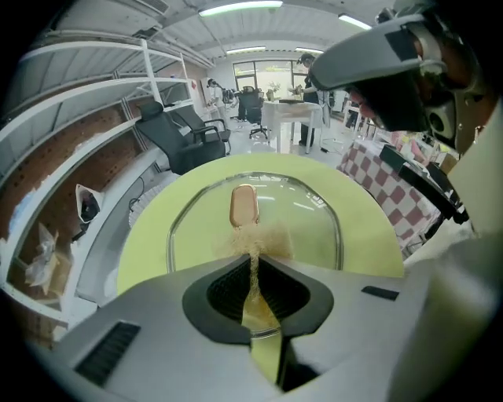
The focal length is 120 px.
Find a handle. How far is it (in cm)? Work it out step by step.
Location: (244, 206)
Opposite edges: (230, 205), (257, 205)
Span in the image = 257 - 230 = 27 px
True span ≈ 3.4 cm
Depth = focal length * true span / span in the image = 120 * 3.4 / 27 = 15.1 cm
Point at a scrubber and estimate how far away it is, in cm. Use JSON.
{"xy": [255, 240], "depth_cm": 10.8}
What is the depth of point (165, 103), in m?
1.64
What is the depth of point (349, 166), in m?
0.68
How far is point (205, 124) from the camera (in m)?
1.75
